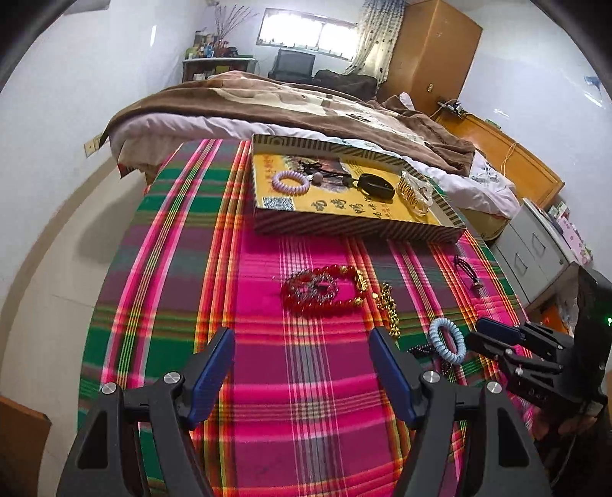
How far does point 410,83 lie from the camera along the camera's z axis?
4.979 feet

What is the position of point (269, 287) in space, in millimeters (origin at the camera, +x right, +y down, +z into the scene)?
(-30, 18, 207)

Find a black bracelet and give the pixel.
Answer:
(377,186)

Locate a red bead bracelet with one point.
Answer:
(319, 291)

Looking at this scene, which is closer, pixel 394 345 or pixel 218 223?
pixel 394 345

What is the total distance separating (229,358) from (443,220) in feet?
1.324

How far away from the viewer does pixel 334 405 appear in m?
0.150

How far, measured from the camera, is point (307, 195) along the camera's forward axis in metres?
0.309

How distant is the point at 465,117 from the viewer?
1.382 metres

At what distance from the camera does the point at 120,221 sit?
849 mm

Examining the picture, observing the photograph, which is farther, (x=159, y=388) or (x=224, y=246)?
(x=224, y=246)

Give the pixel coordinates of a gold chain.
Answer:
(388, 306)

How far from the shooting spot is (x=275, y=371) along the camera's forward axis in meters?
0.160

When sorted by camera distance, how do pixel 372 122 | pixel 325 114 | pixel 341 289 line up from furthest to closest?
1. pixel 372 122
2. pixel 325 114
3. pixel 341 289

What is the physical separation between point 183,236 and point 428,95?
8.122ft

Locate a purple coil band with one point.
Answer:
(290, 182)

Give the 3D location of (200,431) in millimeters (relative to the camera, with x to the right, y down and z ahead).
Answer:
(-68, 108, 117)

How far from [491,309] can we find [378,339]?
28.4cm

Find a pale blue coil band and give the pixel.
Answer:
(446, 340)

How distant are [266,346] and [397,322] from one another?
0.124 metres

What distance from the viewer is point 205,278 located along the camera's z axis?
0.198 metres

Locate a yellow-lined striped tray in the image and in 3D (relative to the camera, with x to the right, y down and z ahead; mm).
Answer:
(356, 228), at (61, -46, 265)

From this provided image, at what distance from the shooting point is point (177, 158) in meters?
0.327
